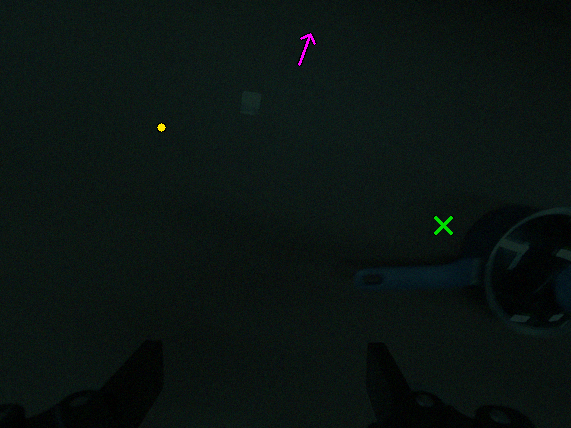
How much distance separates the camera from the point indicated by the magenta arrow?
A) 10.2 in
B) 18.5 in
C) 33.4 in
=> B
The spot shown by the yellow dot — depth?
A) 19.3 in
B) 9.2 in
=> A
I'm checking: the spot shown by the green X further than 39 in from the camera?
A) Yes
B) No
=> B
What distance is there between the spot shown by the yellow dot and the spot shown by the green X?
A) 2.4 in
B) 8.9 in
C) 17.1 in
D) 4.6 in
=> C
